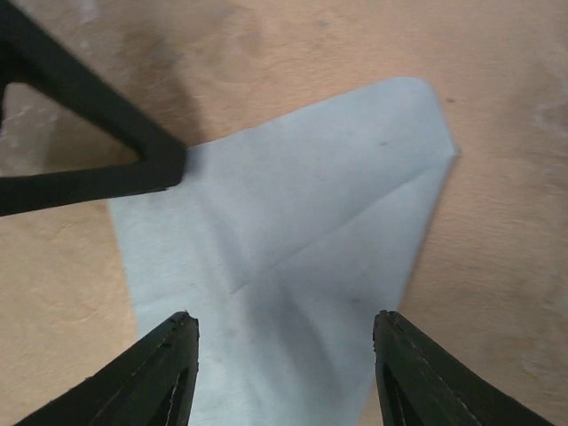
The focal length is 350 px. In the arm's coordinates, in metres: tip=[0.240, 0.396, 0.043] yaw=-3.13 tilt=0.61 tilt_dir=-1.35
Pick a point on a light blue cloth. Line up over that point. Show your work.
Light blue cloth: at (285, 240)
Spot straight below the gripper: (299, 314)
Gap right in the picture ≈ -0.006 m
Gap up in the picture ≈ 0.027 m
Picture right, in the arm's axes = (cos(yaw), sin(yaw)) = (cos(-3.13), sin(-3.13)) = (-1.000, -0.012)
Picture up, in the arm's axes = (-sin(yaw), cos(yaw)) = (0.012, -1.000)
Move = gap right × picture right + gap up × picture up = -0.006 × (-1.000, -0.012) + 0.027 × (0.012, -1.000) = (0.006, -0.027) m
New position = tip + move = (0.240, 0.396) + (0.006, -0.027) = (0.246, 0.369) m
Length of the move = √(0.006² + (-0.027)²) = 0.028 m
Already lined up (within 0.02 m)? 0.028 ≥ 0.02, so no
